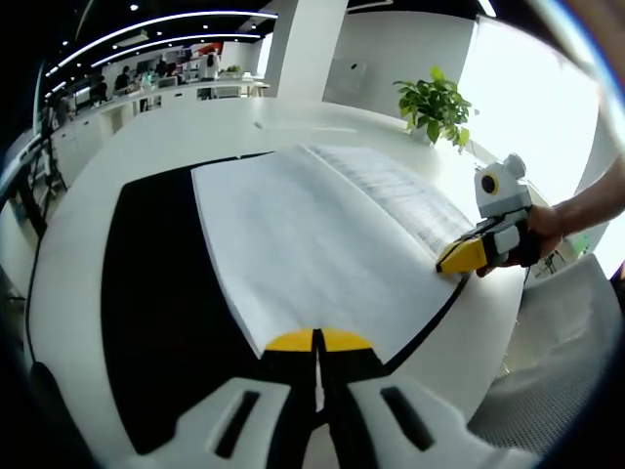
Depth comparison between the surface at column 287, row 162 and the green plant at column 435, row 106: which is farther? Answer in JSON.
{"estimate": "green plant at column 435, row 106"}

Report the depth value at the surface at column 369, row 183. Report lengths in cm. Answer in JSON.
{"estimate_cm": 27}

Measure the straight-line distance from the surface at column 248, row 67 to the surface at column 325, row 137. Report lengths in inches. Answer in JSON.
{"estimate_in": 271}

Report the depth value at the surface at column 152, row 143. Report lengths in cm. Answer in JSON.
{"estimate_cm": 30}

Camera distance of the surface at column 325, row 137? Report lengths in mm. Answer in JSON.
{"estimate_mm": 434}

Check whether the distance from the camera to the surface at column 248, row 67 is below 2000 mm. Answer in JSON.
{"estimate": false}

